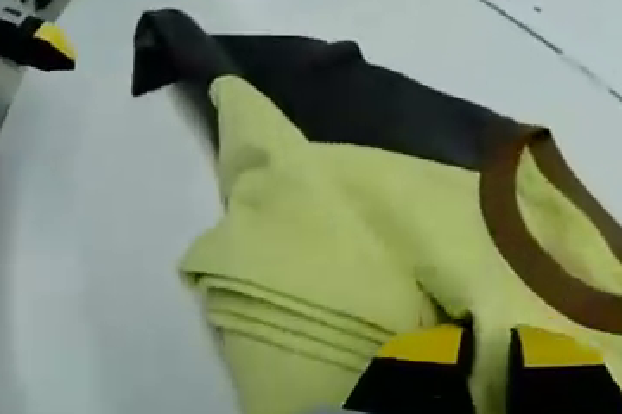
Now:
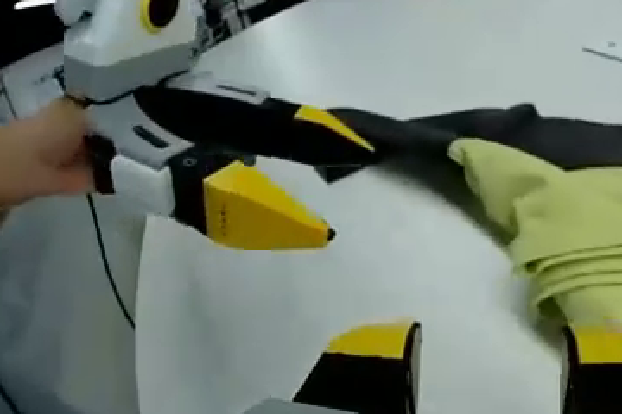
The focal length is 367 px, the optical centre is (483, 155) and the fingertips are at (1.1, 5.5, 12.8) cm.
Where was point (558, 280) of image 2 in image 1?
[223, 310]
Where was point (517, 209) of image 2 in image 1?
[232, 189]
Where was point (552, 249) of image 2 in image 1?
[223, 266]
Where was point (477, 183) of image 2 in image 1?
[220, 139]
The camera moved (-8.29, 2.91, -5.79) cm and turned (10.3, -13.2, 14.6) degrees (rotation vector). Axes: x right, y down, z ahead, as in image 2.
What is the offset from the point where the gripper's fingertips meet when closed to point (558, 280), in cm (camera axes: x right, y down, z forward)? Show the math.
Match in image 1: (223, 310)
Lens distortion: too large to triangulate
Depth by eye ≈ 15.8 cm
Right of the camera ≈ 3.4 cm
Down from the camera ≈ 5.7 cm
Offset = (right, down, depth) - fingertips = (3.4, 5.7, 15.8) - (1.1, 5.5, 12.8) = (2.3, 0.2, 3.0) cm
Between the fingers? no
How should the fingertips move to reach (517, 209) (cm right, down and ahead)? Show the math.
Match in image 1: (232, 189)
Lens distortion: too large to triangulate
Depth by eye ≈ 20.3 cm
Right of the camera = (x - centre x) × depth / focal length = (517 - 483) × 20.3 / 367 = 1.9 cm
Down from the camera = (y - centre y) × depth / focal length = (209 - 155) × 20.3 / 367 = 3.0 cm
Offset = (right, down, depth) - fingertips = (1.9, 3.0, 20.3) - (1.1, 5.5, 12.8) = (0.8, -2.5, 7.5) cm
Between the fingers? no
